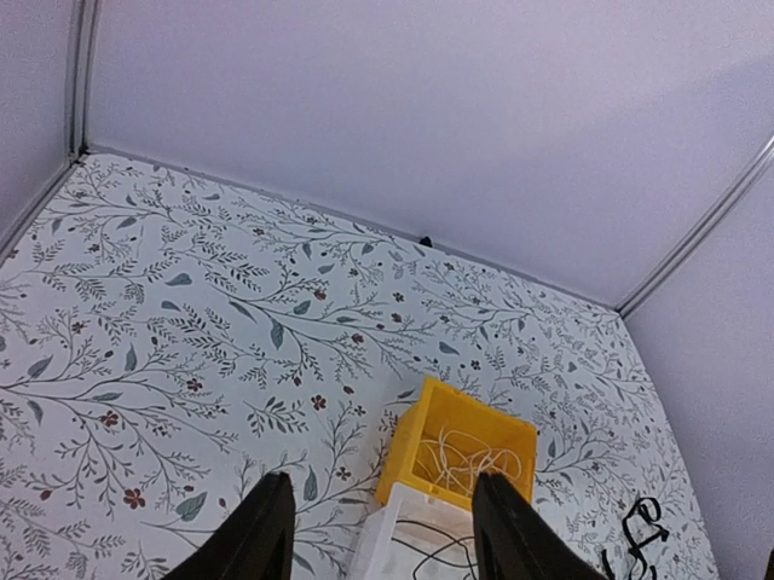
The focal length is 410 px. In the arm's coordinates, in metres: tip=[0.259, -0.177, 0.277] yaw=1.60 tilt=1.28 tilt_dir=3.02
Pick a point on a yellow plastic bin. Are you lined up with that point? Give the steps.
Yellow plastic bin: pixel (444, 410)
Where the gripper would land, going straight down: (235, 566)
Error right in the image: about 0.171 m
Error up in the image: about 0.167 m
Image right, in the arm's axes = (cos(yaw), sin(yaw)) = (cos(1.60), sin(1.60)) = (-0.029, 1.000)
Image up, in the arm's axes = (-sin(yaw), cos(yaw)) = (-1.000, -0.029)
Move = error right * image right + error up * image up = 0.171 * (-0.029, 1.000) + 0.167 * (-1.000, -0.029) = (-0.172, 0.166) m
New position = tip + move = (0.259, -0.177) + (-0.172, 0.166) = (0.087, -0.011) m
Length of the move = sqrt((-0.172)^2 + 0.166^2) = 0.239 m
Lined up (within 0.02 m)? 0.239 >= 0.02, so no
